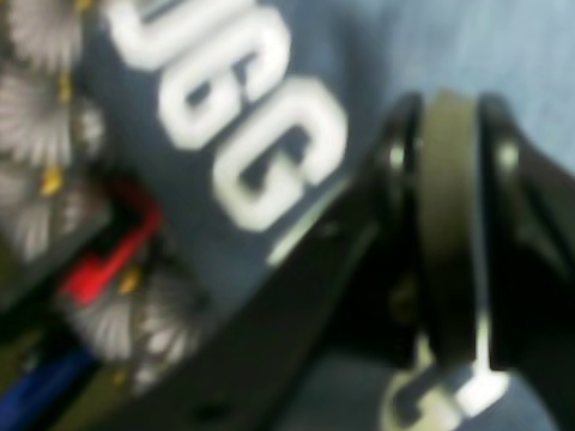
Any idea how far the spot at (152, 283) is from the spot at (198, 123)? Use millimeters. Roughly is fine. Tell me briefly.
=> About 51 mm apart.
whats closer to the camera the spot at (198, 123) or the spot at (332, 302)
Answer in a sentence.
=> The nearer one is the spot at (332, 302).
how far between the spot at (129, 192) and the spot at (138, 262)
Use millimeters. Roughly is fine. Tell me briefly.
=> Estimated: 21 mm.
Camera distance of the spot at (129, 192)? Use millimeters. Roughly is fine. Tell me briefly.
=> Estimated at 213 mm.
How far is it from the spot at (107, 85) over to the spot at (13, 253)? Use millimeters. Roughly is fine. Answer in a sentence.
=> I'd say 60 mm.
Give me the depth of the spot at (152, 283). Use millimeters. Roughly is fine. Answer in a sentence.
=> I'd estimate 212 mm.
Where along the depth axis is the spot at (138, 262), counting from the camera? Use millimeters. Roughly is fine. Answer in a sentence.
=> The spot at (138, 262) sits about 213 mm away.
